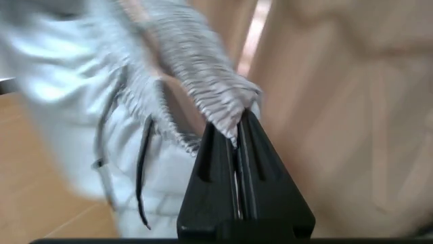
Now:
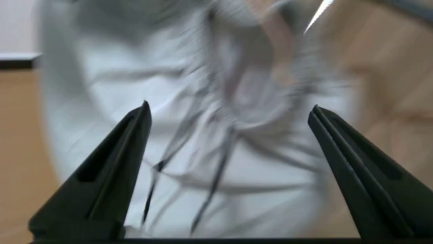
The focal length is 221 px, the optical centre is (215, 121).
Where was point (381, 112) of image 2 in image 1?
[350, 54]
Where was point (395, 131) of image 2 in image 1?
[367, 70]
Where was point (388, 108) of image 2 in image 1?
[356, 48]
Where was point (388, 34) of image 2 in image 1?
out of view
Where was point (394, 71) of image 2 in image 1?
[354, 9]
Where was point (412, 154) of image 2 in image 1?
[387, 89]
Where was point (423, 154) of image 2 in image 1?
[397, 87]
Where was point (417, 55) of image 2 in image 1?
out of view
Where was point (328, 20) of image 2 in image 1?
out of view
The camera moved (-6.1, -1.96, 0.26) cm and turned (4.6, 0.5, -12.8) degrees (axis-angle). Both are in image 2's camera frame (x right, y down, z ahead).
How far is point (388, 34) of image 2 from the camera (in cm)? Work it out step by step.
In image 1: out of view, so can't triangulate
Depth by eye ~ 45.4 cm
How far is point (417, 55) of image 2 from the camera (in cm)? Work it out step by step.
In image 1: out of view, so can't triangulate
Depth by eye ~ 43.5 cm
